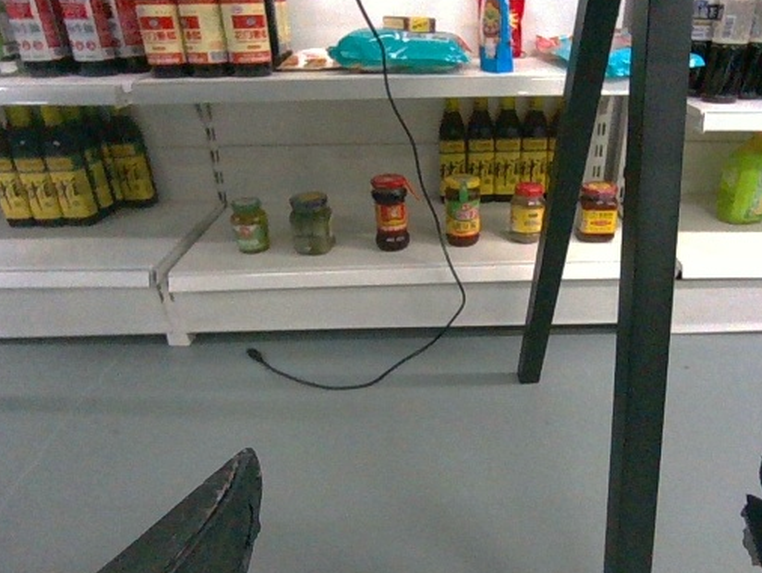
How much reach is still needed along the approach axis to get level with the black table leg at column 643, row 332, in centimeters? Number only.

36.4

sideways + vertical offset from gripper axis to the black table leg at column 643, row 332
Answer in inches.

right by 5.8, then down by 7.5

